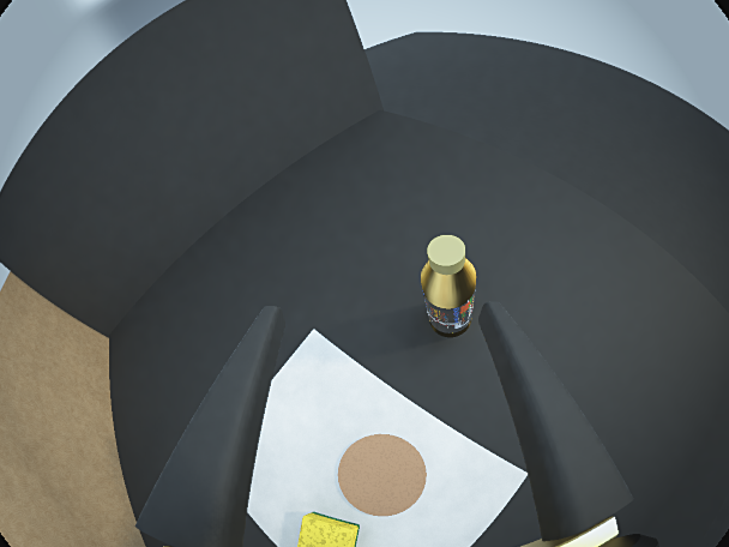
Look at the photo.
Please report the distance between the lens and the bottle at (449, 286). About 21.8 centimetres
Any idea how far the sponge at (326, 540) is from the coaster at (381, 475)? About 9.5 centimetres
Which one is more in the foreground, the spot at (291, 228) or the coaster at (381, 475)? The coaster at (381, 475)
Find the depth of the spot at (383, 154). About 53.2 centimetres
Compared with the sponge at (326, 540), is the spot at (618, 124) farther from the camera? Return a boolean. True
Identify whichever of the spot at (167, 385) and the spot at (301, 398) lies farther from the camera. The spot at (167, 385)
